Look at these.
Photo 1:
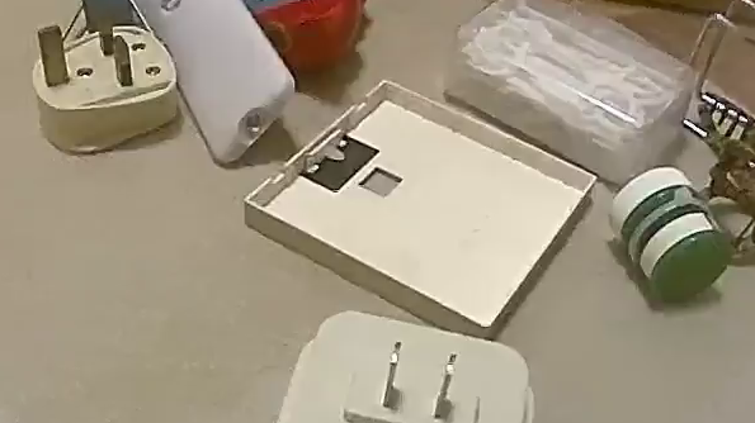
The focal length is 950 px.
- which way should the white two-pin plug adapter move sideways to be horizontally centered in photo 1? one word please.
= right
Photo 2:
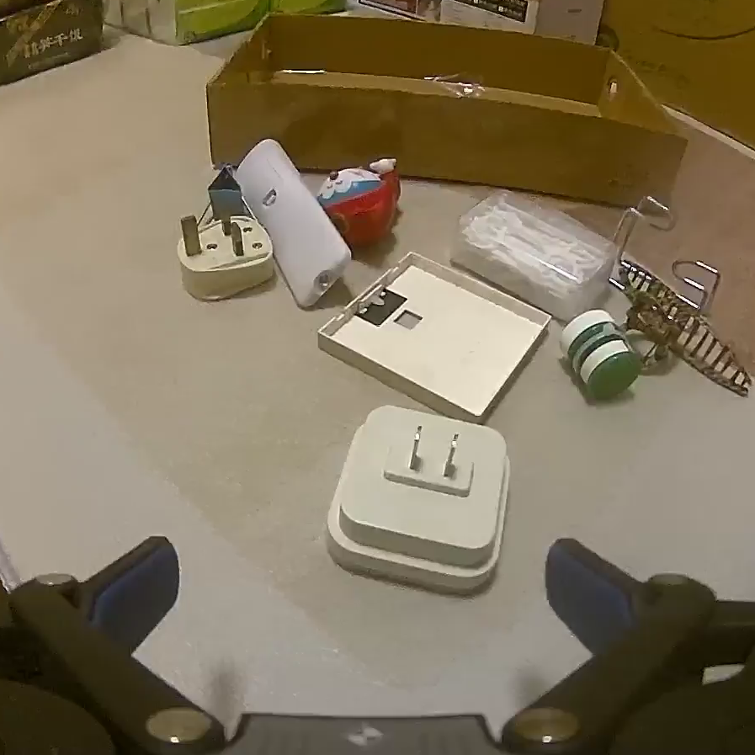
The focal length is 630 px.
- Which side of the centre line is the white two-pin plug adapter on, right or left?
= left
